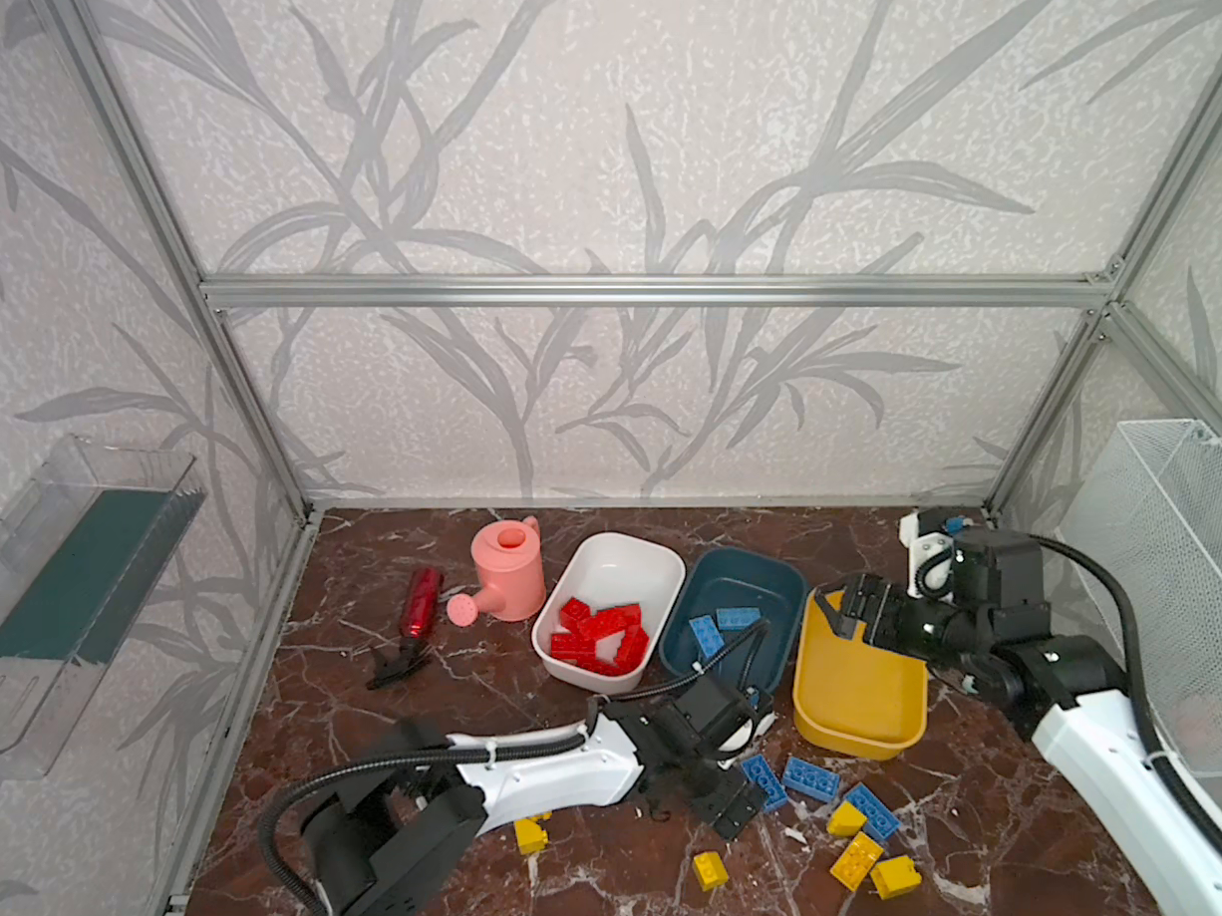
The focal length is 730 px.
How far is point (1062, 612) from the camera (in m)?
1.117
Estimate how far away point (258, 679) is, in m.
1.036
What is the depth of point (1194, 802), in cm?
45.7
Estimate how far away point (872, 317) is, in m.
1.021
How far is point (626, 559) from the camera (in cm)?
109.6
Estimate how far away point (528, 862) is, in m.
0.861
